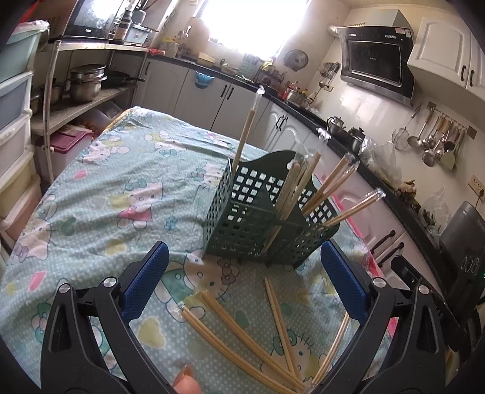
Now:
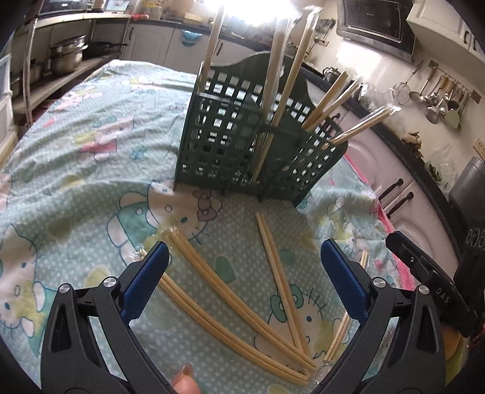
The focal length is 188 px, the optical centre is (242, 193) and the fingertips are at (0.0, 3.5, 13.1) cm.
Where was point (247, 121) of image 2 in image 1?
[264, 218]
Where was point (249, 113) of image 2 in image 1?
[265, 213]
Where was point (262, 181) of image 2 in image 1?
[270, 253]
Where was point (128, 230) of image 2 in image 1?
[171, 290]
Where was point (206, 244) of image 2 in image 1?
[229, 302]
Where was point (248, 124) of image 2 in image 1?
[264, 220]
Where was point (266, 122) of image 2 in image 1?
[277, 218]
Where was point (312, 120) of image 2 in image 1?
[313, 202]
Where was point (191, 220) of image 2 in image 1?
[217, 284]
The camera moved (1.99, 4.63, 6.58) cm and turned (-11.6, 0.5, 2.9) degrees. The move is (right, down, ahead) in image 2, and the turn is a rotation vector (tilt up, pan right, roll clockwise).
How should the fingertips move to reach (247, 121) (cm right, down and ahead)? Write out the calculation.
In image 1: (264, 218)
Lens distortion: too large to triangulate
Depth: about 15.4 cm
Right of the camera: about 0.5 cm
Down from the camera: about -6.2 cm
Offset = (right, down, depth) - fingertips = (0.5, -6.2, 15.4) - (0.0, 3.5, 13.1) = (0.5, -9.7, 2.3) cm
Between the fingers? no
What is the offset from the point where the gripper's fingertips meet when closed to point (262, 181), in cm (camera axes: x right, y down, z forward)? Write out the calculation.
In image 1: (270, 253)
Lens distortion: too large to triangulate
Depth: about 22.1 cm
Right of the camera = (x - centre x) * depth / focal length = (262 - 242) * 22.1 / 188 = 2.4 cm
Down from the camera = (y - centre y) * depth / focal length = (181 - 193) * 22.1 / 188 = -1.4 cm
Offset = (right, down, depth) - fingertips = (2.4, -1.4, 22.1) - (0.0, 3.5, 13.1) = (2.4, -4.9, 9.0) cm
Between the fingers? no
